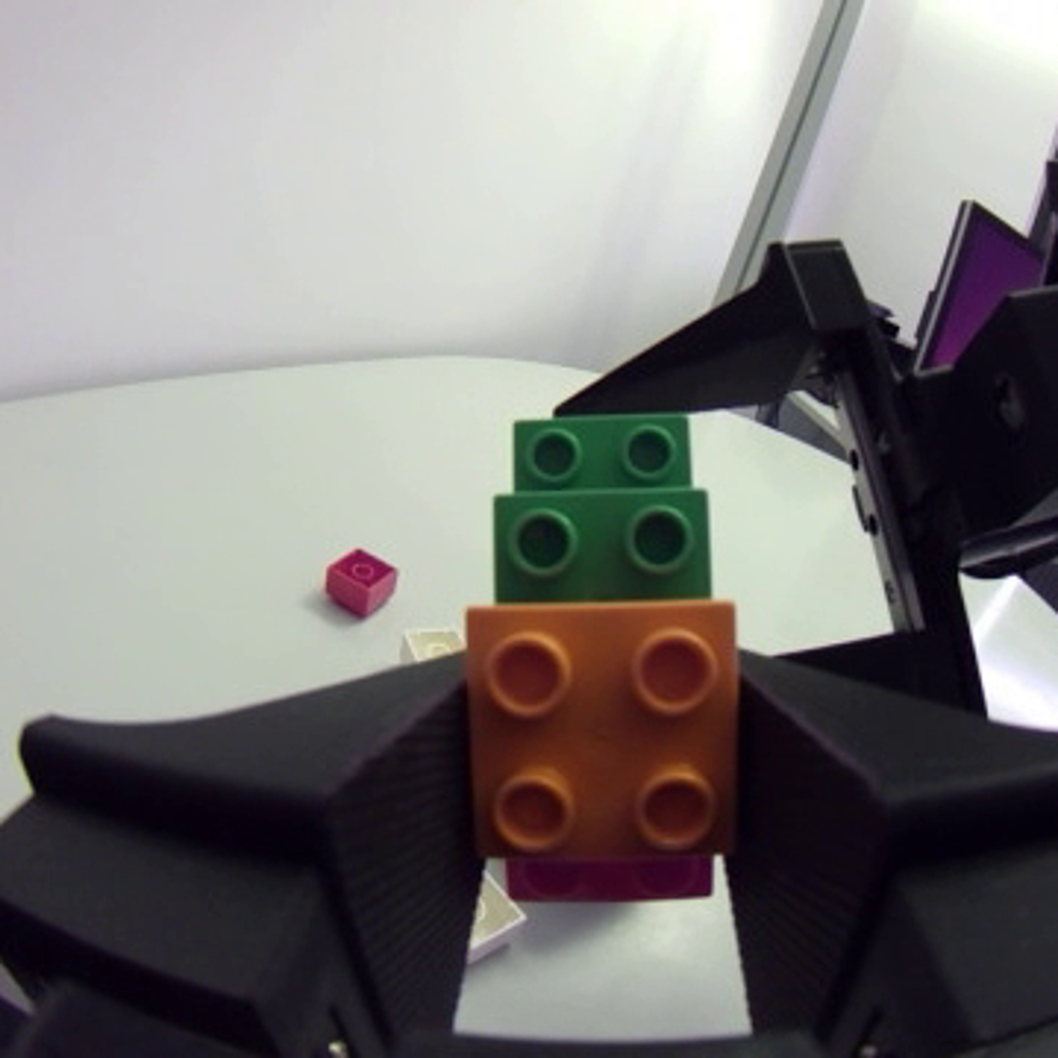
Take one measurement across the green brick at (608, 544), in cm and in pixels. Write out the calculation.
Real size ~ 3.1 cm
Edges: (494, 548), (708, 542)
Size in the image = sqrt((708 - 494)**2 + (548 - 542)**2) = 214 px
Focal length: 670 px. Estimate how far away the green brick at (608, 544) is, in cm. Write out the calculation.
Distance from the camera = focal length * real size / size in the image = 670 * 3.1 / 214 = 9.7 cm
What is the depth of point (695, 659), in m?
0.081
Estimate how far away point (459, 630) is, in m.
0.388
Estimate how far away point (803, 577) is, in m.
0.600
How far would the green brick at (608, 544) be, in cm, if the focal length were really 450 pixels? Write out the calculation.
Distance from the camera = focal length * real size / size in the image = 450 * 3.1 / 214 = 6.5 cm
